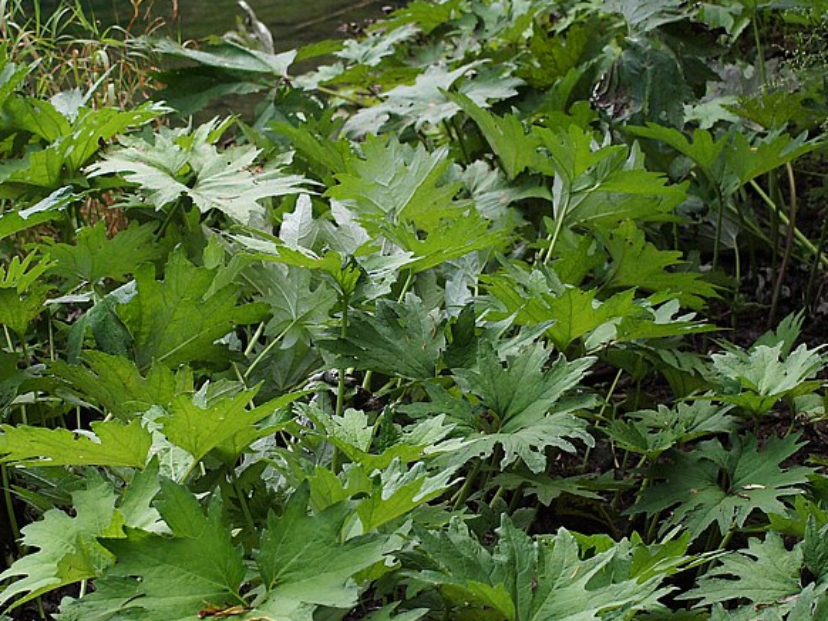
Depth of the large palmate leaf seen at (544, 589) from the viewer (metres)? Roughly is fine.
The camera is 2.03 m from the large palmate leaf seen at (544, 589).

